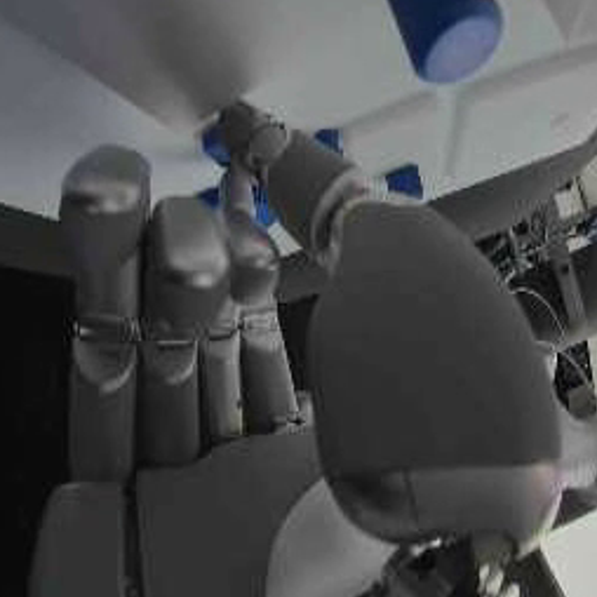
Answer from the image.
Let me know how far beyond the spot at pixel column 551, row 55 the spot at pixel column 461, row 198 sits along the viewing direction. Give it in mm. Answer in JSON.
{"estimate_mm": 206}
Would you say the spot at pixel column 97, row 12 sits under 99 millimeters away from the camera? Answer in JSON.
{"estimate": true}
If I'm looking through this camera, how far away is the spot at pixel column 525, row 24 in mm? Answer in JSON.
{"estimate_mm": 93}
Camera-to-spot at pixel column 22, row 224 range in mm? Answer in JSON.
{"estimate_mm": 154}
In this picture, how far from the camera is the spot at pixel column 473, row 215 in mm? Answer in JSON.
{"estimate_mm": 395}
does the camera sit more than 70 millimeters from the spot at pixel column 43, row 193
Answer in JSON.
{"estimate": true}
